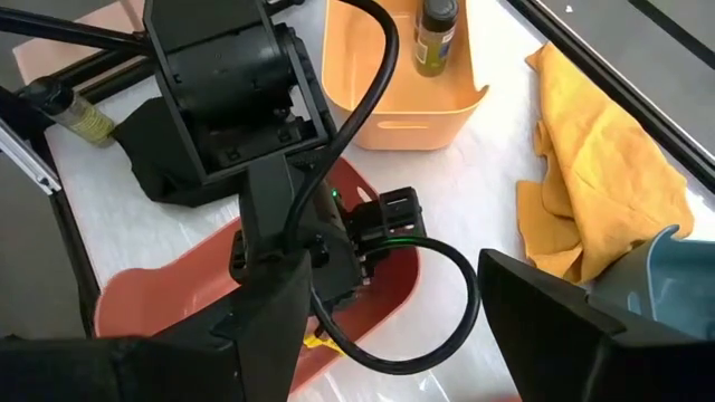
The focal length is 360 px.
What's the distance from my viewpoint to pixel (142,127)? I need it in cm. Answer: The camera is 49.0 centimetres from pixel (142,127).
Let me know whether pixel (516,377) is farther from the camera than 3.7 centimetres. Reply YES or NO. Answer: YES
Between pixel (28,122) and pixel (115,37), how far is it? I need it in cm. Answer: 19.1 centimetres or so.
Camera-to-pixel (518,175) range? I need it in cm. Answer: The camera is 48.2 centimetres from pixel (518,175).
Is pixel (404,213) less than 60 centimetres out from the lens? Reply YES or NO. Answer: YES
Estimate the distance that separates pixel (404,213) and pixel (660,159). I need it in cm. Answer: Straight line: 34.4 centimetres.
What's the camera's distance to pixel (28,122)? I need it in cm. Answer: Approximately 52.8 centimetres.
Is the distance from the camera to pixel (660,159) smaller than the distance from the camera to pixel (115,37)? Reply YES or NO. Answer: YES
